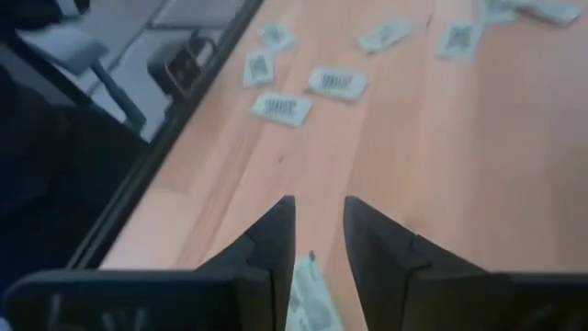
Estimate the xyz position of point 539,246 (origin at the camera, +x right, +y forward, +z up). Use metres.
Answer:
(0.162, 0.193, -0.052)

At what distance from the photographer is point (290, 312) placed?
204 mm

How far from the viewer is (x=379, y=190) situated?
0.238m

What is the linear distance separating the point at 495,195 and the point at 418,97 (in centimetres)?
11.2

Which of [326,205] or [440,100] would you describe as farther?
[440,100]

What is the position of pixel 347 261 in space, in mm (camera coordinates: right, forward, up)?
(39, 214, -68)

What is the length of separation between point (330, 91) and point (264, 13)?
0.647 feet

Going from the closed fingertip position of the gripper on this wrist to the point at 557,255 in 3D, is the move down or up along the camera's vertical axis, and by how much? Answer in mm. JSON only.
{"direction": "down", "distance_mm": 38}

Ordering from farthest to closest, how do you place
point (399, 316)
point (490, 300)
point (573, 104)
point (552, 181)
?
point (573, 104) > point (552, 181) > point (399, 316) > point (490, 300)

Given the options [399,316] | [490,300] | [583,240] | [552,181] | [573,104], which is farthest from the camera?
[573,104]

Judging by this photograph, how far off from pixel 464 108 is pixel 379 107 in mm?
73

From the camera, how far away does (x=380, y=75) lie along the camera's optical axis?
0.306 metres

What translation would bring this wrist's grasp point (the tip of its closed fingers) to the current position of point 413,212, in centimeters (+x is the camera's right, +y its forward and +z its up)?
(8.1, 11.4, -1.6)

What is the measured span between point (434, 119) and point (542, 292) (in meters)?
0.255

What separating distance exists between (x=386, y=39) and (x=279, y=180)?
210 millimetres

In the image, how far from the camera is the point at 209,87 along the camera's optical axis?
356 millimetres

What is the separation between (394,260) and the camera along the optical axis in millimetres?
66

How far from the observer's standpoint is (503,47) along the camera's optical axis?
0.292m

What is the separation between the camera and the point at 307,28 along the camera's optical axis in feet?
1.241

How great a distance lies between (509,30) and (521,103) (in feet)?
0.332

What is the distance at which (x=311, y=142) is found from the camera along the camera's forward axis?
0.278m

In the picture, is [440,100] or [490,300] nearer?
[490,300]

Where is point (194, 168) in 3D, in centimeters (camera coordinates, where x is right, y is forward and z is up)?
(-9.8, 29.1, -0.1)

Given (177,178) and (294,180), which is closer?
(294,180)

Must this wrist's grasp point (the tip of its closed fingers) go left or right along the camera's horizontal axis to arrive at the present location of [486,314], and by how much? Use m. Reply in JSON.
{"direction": "right", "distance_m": 0.016}

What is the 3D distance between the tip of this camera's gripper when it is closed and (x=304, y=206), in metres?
0.136

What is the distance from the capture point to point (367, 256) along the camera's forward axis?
82mm
